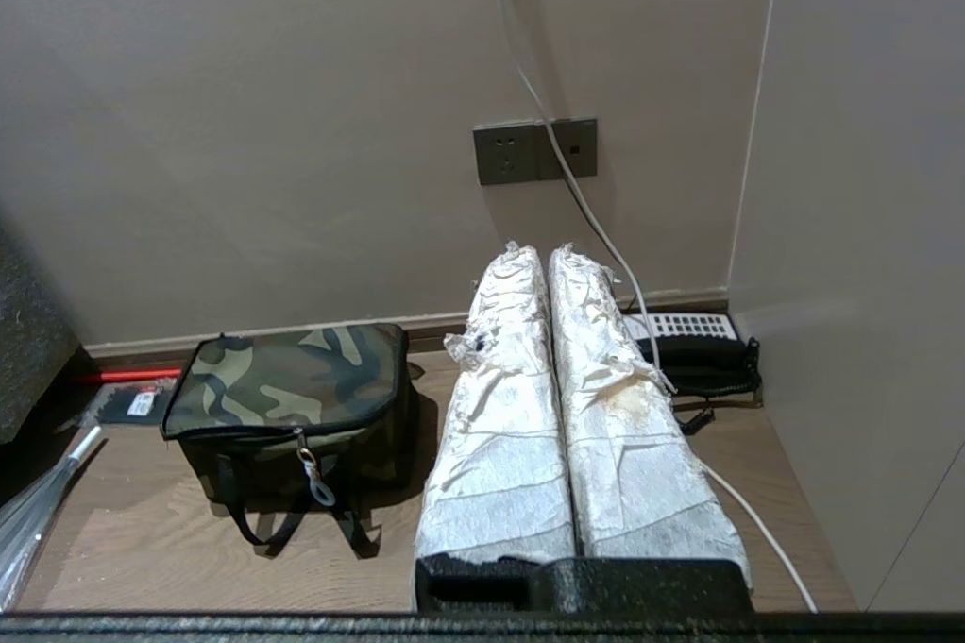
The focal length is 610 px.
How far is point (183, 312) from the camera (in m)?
1.06
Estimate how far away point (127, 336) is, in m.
1.09
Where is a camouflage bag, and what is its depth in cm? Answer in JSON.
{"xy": [289, 422], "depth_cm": 78.7}
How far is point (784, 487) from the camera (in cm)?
82.2
